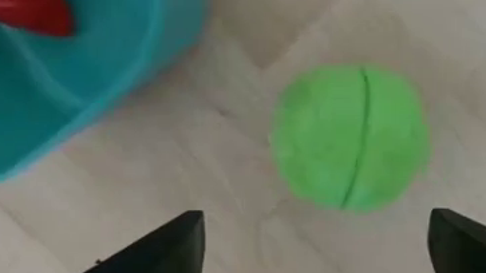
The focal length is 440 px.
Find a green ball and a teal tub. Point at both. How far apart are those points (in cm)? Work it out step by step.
Green ball: at (350, 137), depth ~ 12.4 cm
Teal tub: at (3, 70), depth ~ 17.2 cm
Offset in the image plane ~ 13.2 cm
Depth offset = 17.2 - 12.4 = 4.8 cm
Distance = sqrt(offset in the image plane**2 + depth offset**2) = sqrt(13.2**2 + 4.8**2) = 14.0 cm
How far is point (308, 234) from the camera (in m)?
0.176
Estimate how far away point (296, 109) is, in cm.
13.3
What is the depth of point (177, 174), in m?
0.180
